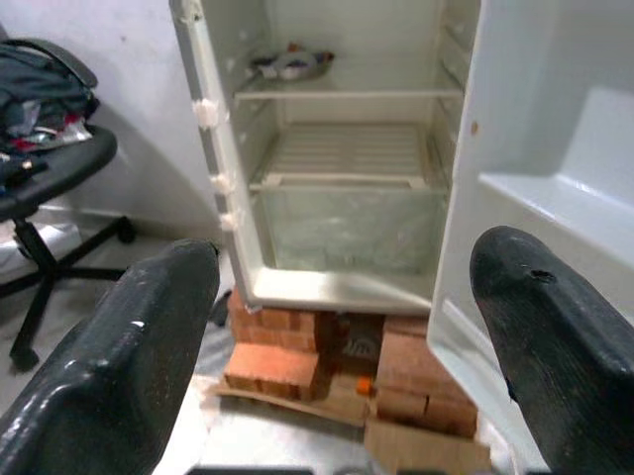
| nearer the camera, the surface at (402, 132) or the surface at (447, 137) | The surface at (447, 137). |
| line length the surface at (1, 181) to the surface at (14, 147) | 11.2 centimeters. |
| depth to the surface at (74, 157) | 92.2 centimeters. |
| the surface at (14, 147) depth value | 88.2 centimeters. |
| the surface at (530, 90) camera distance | 40.6 centimeters. |
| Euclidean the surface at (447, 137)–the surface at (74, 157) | 82.3 centimeters. |
